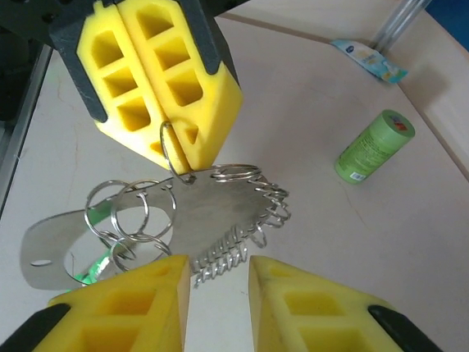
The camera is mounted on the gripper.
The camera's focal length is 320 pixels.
### Which direction, right or left, would a robot push the green cylindrical bottle to get it to the shiny flat metal tag?
left

### Direction check: does moving the small packet to the shiny flat metal tag mean going left or right in the image?
left

### To head to the small packet, should the shiny flat metal tag move down or up in the image?
up

### If someone dragged the shiny flat metal tag to the green cylindrical bottle, would that drag bring the object closer to the camera or farther from it?
farther

### To be placed on the small packet, does the green cylindrical bottle have to go down or up in the frame?
up

### Depth from the camera, the small packet as reference: is the green cylindrical bottle closer or farther?
closer

### Quick check: is the green cylindrical bottle more than 20 millimetres wide?
yes

